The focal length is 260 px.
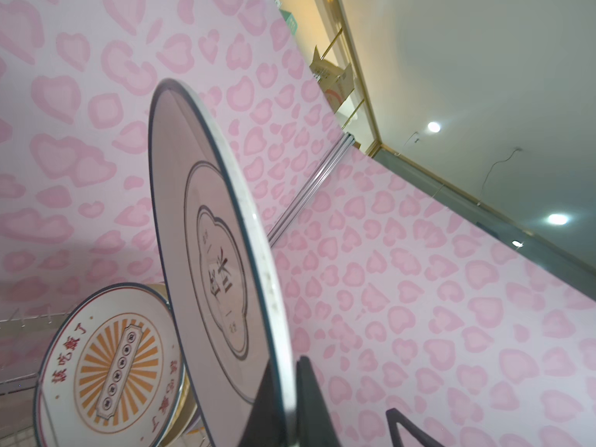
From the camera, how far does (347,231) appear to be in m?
0.854

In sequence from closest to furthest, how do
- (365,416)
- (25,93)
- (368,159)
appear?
(25,93)
(365,416)
(368,159)

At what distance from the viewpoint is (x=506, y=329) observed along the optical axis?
2.129 ft

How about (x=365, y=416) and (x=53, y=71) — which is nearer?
(x=53, y=71)

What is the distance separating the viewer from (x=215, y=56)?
1.601 feet

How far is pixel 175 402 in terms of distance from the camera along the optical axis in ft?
0.911

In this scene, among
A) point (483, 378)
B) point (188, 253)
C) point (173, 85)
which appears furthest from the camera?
point (483, 378)

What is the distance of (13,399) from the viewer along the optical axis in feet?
1.695

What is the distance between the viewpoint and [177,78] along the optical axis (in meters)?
0.463

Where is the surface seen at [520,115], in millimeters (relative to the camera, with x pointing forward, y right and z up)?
(1833, 1505, 683)

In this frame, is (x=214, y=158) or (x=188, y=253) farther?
(x=188, y=253)

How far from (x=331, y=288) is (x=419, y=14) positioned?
1910 mm

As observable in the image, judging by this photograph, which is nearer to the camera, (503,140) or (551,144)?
(551,144)

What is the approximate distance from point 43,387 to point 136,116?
1.302 ft

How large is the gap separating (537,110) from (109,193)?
2.333 metres

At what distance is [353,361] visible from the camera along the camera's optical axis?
2.514ft

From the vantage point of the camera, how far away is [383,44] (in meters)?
2.217

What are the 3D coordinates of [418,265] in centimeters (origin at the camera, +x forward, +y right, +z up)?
(75.5, 34.1, -11.3)

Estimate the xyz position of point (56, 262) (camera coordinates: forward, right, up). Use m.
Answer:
(0.486, -0.473, -0.072)

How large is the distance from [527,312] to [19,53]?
3.415 feet

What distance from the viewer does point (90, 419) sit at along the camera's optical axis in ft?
0.980

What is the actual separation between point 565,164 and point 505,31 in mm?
1007

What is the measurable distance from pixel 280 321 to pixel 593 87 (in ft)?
7.025
